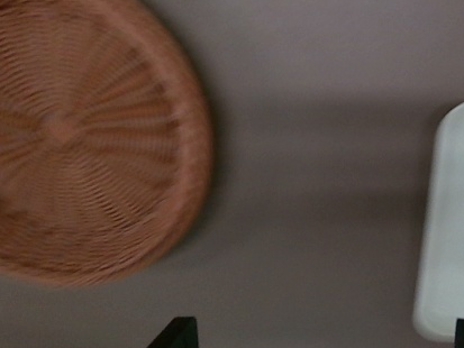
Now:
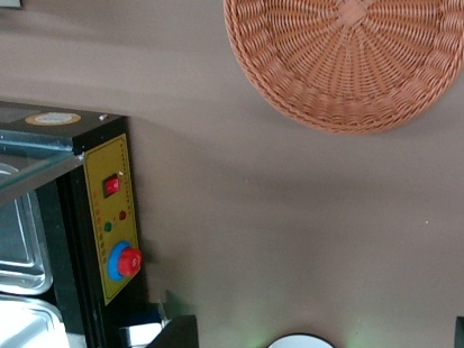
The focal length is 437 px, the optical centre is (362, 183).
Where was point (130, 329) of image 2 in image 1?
out of view
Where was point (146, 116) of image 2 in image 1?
out of view
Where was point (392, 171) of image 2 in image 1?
[176, 308]
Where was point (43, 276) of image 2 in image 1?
out of view
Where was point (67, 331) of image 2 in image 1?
out of view
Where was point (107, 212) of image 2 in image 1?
out of view
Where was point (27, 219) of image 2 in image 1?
out of view
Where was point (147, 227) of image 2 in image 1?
out of view
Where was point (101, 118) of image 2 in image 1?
out of view
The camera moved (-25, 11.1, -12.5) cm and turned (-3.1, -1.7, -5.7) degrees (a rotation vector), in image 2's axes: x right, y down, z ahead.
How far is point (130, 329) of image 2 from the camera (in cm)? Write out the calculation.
Match in image 1: out of view, so can't triangulate
Depth by eye ≈ 67.3 cm
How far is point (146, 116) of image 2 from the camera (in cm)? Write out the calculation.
Match in image 1: out of view, so can't triangulate
Depth by eye ≈ 62.0 cm
